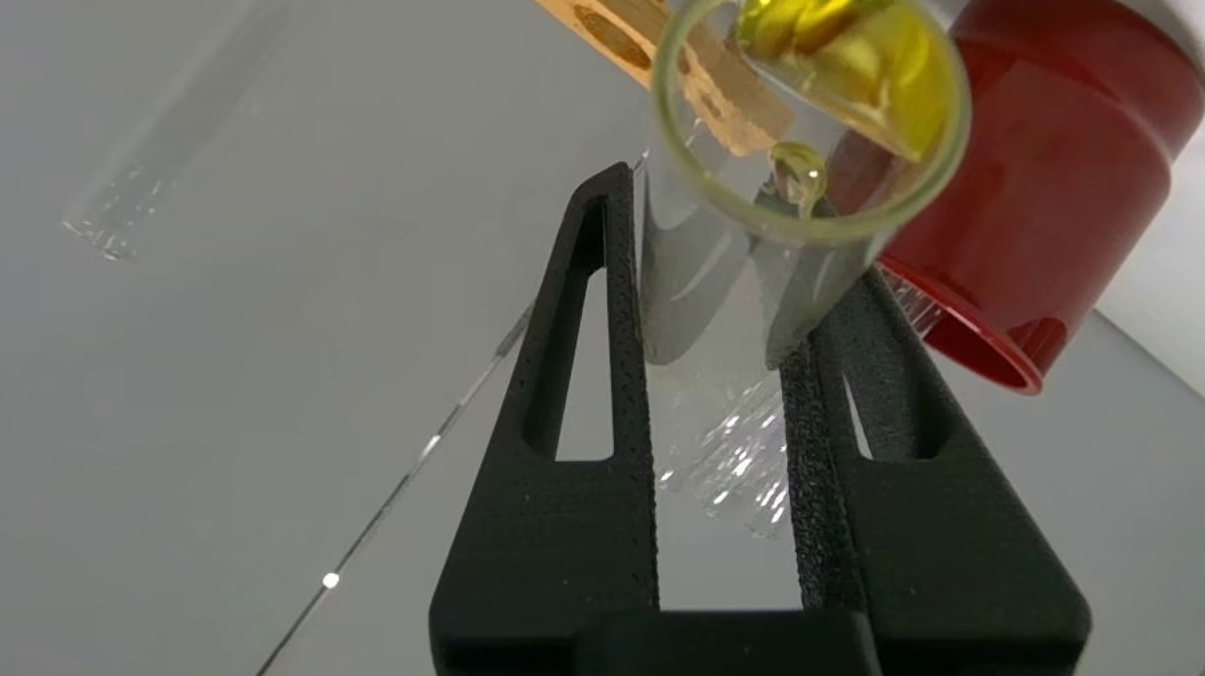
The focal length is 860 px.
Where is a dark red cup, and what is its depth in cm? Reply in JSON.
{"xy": [1014, 247], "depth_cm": 20.6}
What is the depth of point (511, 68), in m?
0.400
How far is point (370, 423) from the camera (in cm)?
40.1
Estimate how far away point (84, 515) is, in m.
0.386
